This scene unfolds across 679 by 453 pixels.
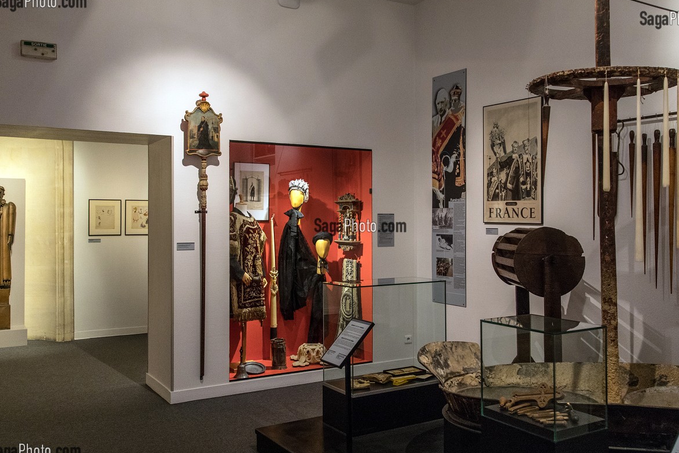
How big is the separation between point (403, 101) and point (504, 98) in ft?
4.59

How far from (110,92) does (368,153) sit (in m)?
2.62

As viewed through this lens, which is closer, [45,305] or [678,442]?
[678,442]

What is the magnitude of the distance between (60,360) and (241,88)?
3860 mm

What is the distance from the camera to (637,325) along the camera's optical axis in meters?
4.59

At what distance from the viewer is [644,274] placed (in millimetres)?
4529

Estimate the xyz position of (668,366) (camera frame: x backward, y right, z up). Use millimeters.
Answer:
(-3735, 1960, -830)

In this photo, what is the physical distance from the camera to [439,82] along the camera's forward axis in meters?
6.64

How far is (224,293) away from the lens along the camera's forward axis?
585 cm

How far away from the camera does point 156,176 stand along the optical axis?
19.6 feet

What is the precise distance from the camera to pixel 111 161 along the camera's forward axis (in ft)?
29.9

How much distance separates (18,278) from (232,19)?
15.6 feet

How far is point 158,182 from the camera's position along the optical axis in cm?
591

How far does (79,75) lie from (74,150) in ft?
12.8

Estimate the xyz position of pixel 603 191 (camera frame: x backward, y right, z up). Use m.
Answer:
(-3.29, 1.38, 0.19)

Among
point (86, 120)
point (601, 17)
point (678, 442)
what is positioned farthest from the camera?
point (86, 120)

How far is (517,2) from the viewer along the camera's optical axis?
5688mm

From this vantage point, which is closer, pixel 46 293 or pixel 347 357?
pixel 347 357

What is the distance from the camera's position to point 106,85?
534 cm

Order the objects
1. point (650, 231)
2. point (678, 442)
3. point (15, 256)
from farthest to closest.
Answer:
point (15, 256)
point (650, 231)
point (678, 442)

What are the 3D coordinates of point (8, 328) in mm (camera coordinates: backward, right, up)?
(-8152, -4155, -1278)

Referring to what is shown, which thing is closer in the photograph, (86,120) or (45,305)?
(86,120)

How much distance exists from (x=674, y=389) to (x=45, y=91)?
4906 mm
